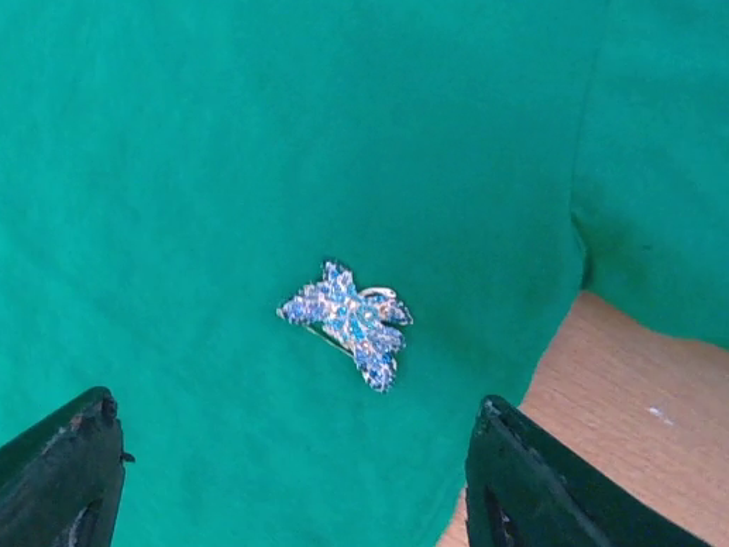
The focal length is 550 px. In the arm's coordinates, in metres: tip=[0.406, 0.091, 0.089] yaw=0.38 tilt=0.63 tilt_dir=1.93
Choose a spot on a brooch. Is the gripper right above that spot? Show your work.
Brooch: at (350, 319)
Where the gripper would land: (296, 366)
Error right in the picture ≈ 0.017 m
Error up in the picture ≈ 0.015 m
Picture right, in the arm's axes = (cos(yaw), sin(yaw)) = (cos(0.38), sin(0.38)) = (0.929, 0.371)
Picture up, in the arm's axes = (-sin(yaw), cos(yaw)) = (-0.371, 0.929)
Move = error right · picture right + error up · picture up = 0.017 · (0.929, 0.371) + 0.015 · (-0.371, 0.929) = (0.010, 0.020) m
New position = tip + move = (0.406, 0.091) + (0.010, 0.020) = (0.416, 0.111) m
Length of the move = √(0.010² + 0.020²) = 0.022 m
Lined up (within 0.02 m)? 0.022 ≥ 0.02, so no
